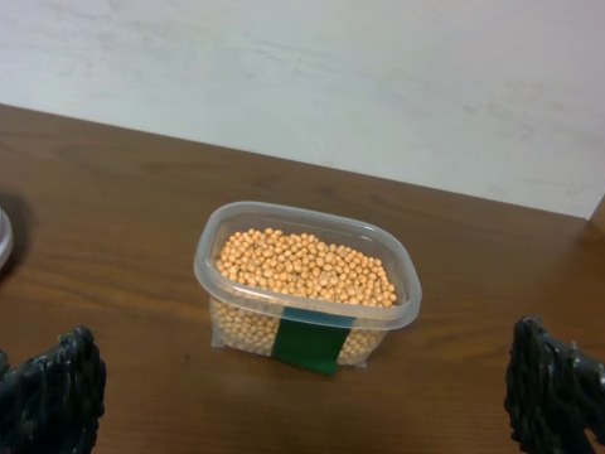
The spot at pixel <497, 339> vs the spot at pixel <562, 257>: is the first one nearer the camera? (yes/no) yes
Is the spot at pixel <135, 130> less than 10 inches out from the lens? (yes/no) no
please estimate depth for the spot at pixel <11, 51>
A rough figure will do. 21 inches
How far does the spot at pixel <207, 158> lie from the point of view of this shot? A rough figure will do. 22 inches
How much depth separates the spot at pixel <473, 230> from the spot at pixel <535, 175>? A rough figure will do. 4 inches
